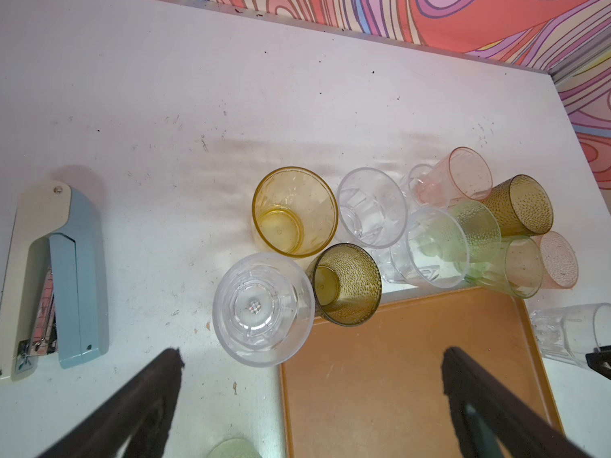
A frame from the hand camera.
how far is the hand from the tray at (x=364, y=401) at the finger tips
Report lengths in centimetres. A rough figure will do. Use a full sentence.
The distance from the fingertips to the tray at (x=364, y=401) is 27 cm.
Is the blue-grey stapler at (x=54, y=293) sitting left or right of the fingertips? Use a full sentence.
Relative to my fingers, the blue-grey stapler at (x=54, y=293) is on my left.
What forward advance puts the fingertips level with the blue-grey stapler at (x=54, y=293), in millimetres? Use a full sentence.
For the fingertips to be even with the blue-grey stapler at (x=54, y=293), the arm must advance 113 mm.
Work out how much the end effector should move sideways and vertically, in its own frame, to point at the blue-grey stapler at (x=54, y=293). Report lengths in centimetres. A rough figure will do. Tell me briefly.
It's 21 cm left and 7 cm down.
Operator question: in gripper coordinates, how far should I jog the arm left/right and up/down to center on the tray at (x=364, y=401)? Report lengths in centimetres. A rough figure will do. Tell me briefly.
You'd move 6 cm right and 23 cm down.
